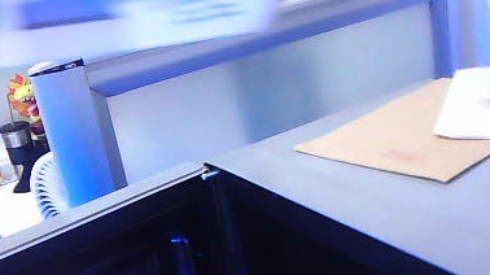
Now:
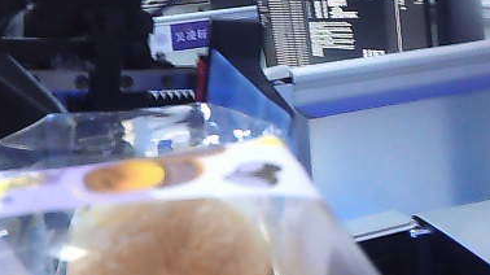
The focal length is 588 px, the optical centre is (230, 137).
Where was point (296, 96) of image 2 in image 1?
[90, 77]
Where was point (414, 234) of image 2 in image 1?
[204, 177]
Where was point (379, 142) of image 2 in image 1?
[177, 109]
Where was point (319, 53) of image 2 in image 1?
hidden
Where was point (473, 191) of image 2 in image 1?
hidden
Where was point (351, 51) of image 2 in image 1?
hidden
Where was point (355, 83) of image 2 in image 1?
[146, 58]
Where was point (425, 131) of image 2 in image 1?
[217, 94]
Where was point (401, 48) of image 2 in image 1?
hidden
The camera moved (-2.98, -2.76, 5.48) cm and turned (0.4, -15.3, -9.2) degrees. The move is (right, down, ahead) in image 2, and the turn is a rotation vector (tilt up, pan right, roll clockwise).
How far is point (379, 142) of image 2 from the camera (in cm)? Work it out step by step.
In image 1: (177, 109)
Lens distortion: small
Corrected for the turn = (177, 109) rotated by (-0.4, 15.3, 9.2) degrees = (340, 117)
Parallax in x = 340 - 379 = -39 px
Pixels from centre = 340 - 230 = 110 px
Depth = (focal length × move right - pixels from centre × move ahead) / parallax = (588 × (-2.98) - 110 × 5.48) / (-39) = (-1752.24 - 602.8) / (-39) = -2355.04 / (-39) = 60.4 cm
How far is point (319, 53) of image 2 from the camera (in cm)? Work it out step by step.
In image 1: hidden, so can't triangulate
Depth by eye ≈ 152.6 cm
